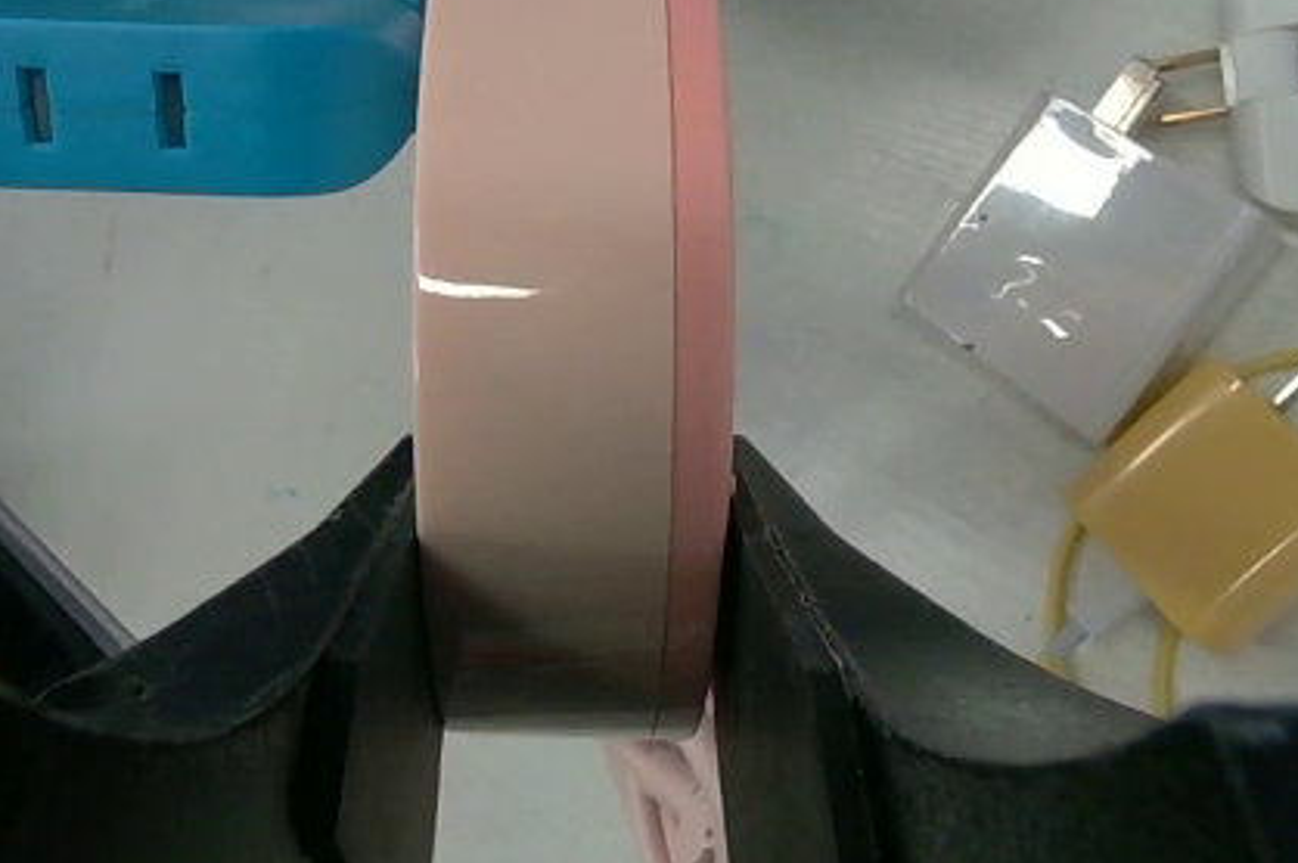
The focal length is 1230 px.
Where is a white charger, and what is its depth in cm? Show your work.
Pixel: (1088, 265)
Opposite edges: (999, 162), (1212, 328)
Span in pixels = √((1212 - 999)² + (328 - 162)²) = 270 px
Real span ≈ 5.4 cm
Distance from the camera = focal length × real span / span in pixels = 1230 × 5.4 / 270 = 24.6 cm
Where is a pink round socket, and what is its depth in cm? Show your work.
Pixel: (572, 150)
Opposite edges: (417, 318), (731, 318)
Span in pixels = 731 - 417 = 314 px
Real span ≈ 2.7 cm
Distance from the camera = focal length × real span / span in pixels = 1230 × 2.7 / 314 = 10.6 cm
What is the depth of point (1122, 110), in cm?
27.5
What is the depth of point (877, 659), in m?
0.080
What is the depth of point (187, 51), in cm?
11.0
